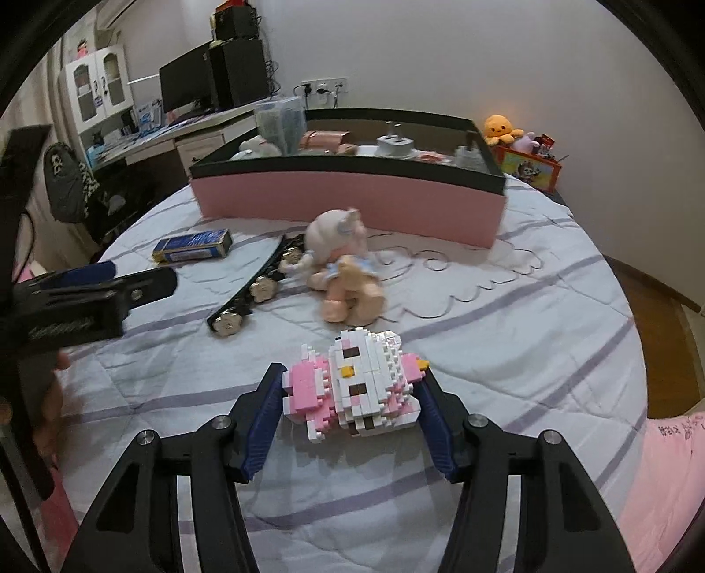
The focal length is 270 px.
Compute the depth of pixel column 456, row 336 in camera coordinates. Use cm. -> about 13.3 centimetres
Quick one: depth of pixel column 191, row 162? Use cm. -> about 95.6 centimetres
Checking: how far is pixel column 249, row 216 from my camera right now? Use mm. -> about 225 millimetres
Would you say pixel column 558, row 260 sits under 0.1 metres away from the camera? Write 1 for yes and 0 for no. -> 0
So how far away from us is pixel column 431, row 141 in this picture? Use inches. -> about 12.3 inches
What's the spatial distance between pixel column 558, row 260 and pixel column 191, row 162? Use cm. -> about 131.3 centimetres
